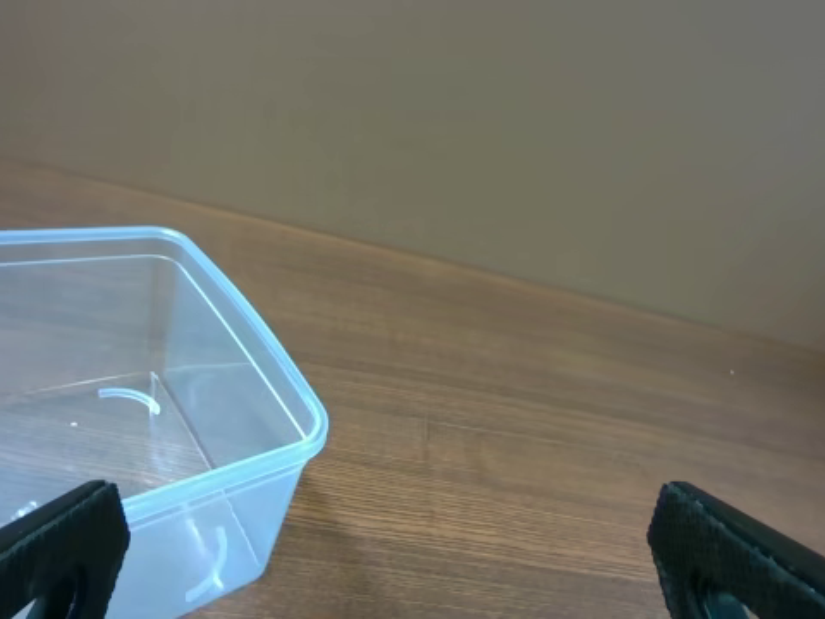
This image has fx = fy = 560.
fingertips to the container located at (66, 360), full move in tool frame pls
18.4 centimetres to the left / 9.1 centimetres down / 20.0 centimetres forward
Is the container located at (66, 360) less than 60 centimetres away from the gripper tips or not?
Yes
